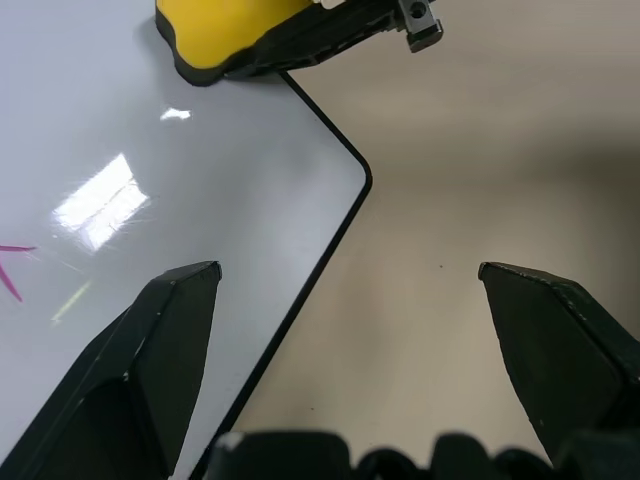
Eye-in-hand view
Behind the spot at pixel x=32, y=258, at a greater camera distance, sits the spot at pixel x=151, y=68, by 3.7 cm.
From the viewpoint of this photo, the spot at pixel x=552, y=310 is 7.4 cm away.
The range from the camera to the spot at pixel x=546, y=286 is 7.6 cm.
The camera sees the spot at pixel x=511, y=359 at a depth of 8.9 cm.
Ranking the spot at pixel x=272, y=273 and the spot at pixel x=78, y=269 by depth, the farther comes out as the spot at pixel x=272, y=273.
